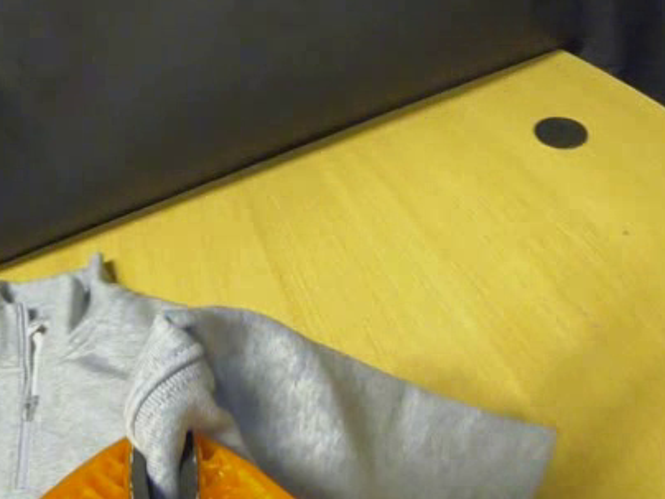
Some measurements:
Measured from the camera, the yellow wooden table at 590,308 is 362 millimeters away.
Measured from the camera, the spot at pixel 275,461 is 165 millimeters away.
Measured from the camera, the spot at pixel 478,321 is 377 millimeters away.
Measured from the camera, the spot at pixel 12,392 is 365 millimeters away.
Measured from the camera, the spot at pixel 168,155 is 506 millimeters away.
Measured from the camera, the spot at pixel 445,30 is 524 millimeters away.
